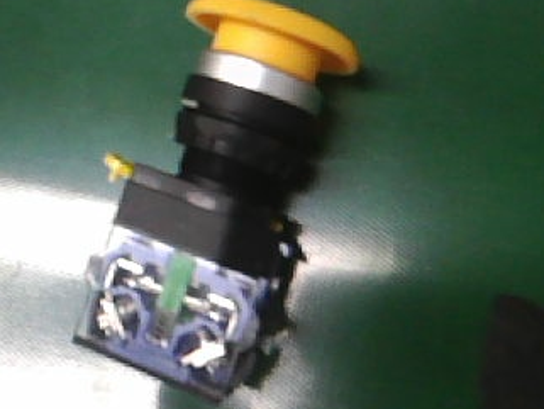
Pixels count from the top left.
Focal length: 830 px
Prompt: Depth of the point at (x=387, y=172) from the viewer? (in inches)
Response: around 7.8 inches

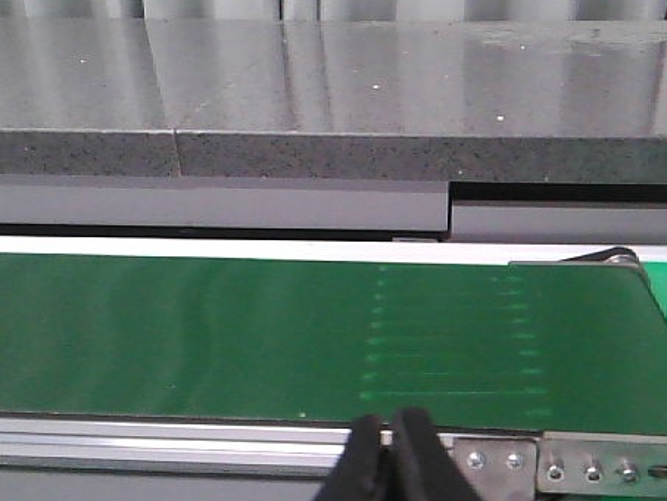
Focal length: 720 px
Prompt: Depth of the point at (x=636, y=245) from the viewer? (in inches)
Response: around 23.6 inches

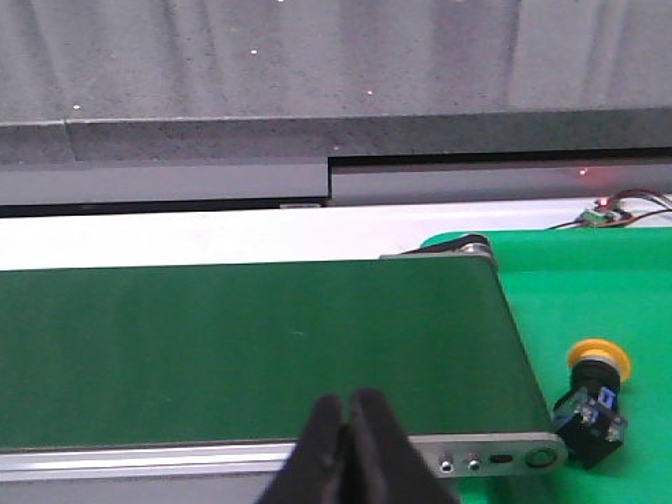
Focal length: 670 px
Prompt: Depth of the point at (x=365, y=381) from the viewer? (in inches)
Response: around 14.3 inches

